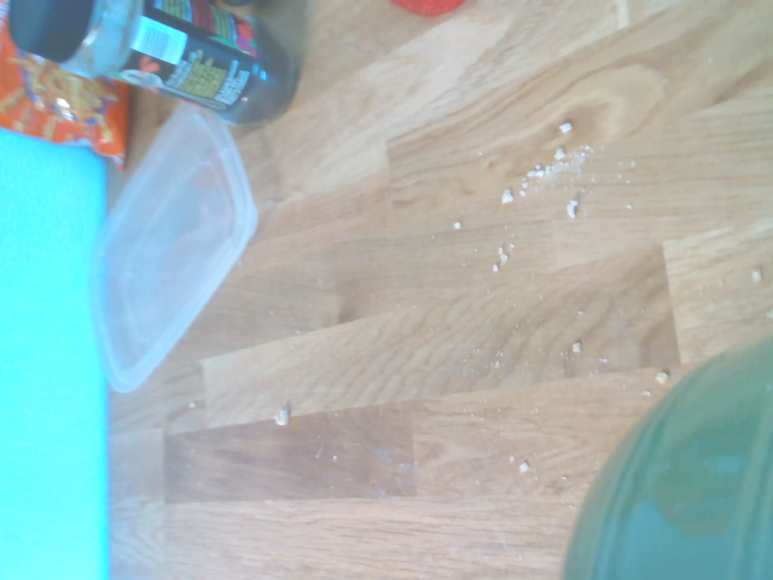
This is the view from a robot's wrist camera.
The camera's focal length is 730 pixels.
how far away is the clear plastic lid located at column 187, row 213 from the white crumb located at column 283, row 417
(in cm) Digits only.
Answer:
19.6
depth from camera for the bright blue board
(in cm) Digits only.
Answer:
60.8
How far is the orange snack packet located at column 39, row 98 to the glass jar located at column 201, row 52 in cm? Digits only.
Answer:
24.2
